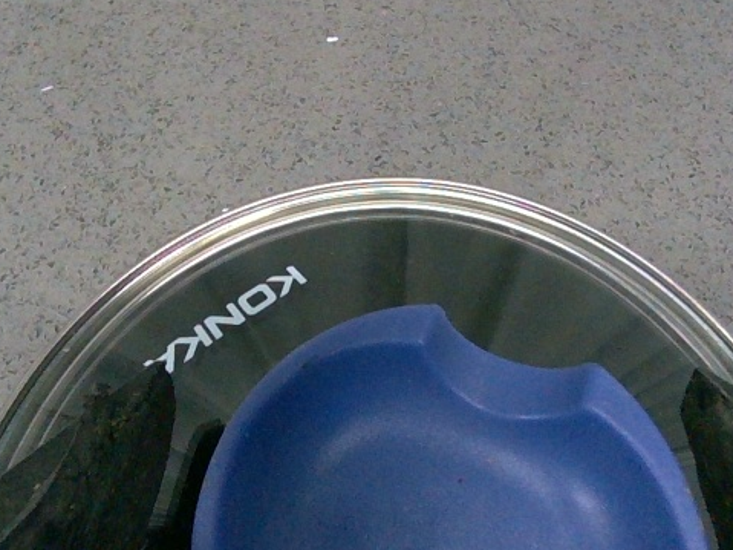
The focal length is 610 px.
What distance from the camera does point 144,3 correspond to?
31.1 cm

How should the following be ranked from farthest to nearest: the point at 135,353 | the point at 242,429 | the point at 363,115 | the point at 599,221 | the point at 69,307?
1. the point at 363,115
2. the point at 599,221
3. the point at 69,307
4. the point at 135,353
5. the point at 242,429

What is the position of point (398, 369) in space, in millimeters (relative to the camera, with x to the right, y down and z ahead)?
(4, 13, 82)

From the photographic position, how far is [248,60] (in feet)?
0.963

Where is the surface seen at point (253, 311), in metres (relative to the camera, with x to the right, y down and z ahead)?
(-0.025, 0.008, 0.134)

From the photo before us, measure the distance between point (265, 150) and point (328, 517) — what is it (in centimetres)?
21.0

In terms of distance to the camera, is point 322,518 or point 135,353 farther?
point 135,353

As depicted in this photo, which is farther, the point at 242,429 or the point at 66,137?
the point at 66,137

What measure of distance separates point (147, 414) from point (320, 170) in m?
0.189

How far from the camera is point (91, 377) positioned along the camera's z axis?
0.415ft

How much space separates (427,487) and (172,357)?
69 mm

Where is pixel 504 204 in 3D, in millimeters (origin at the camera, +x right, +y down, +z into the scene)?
(33, -17, 147)

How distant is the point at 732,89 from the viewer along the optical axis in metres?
0.299

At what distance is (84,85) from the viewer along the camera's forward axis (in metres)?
0.282

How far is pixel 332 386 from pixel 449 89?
0.236 metres

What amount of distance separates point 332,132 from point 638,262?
166mm

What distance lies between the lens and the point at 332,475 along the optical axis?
0.082 m

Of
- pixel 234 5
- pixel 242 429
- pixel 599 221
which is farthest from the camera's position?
pixel 234 5

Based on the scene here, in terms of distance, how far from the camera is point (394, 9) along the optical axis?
12.43 inches

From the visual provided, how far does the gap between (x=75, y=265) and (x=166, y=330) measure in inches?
4.99

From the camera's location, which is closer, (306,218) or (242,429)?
(242,429)

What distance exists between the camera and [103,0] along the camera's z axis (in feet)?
1.019

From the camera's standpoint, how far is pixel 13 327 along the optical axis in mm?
223
